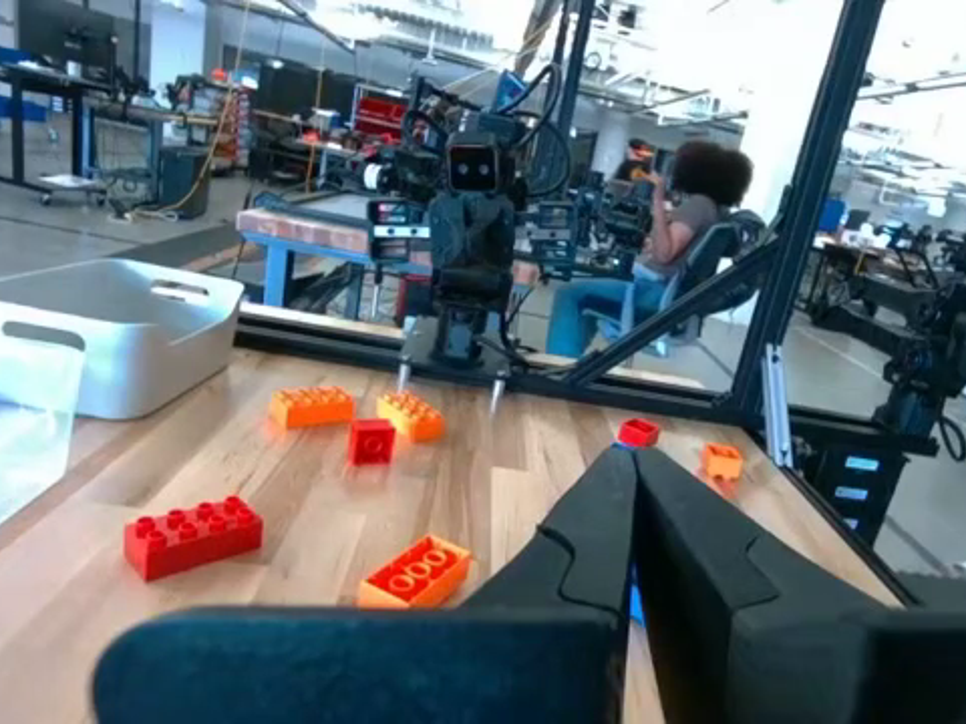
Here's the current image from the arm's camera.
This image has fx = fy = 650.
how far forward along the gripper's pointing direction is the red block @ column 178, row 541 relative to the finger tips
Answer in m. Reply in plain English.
The approach depth from the fingertips to the red block @ column 178, row 541 is about 0.209 m.

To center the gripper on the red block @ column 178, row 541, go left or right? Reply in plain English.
To line up with the red block @ column 178, row 541, the gripper must shift left.

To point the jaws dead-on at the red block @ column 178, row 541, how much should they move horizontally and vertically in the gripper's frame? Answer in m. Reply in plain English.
To center the red block @ column 178, row 541 on the tool axis, the gripper moves 0.237 m left and 0.159 m down.

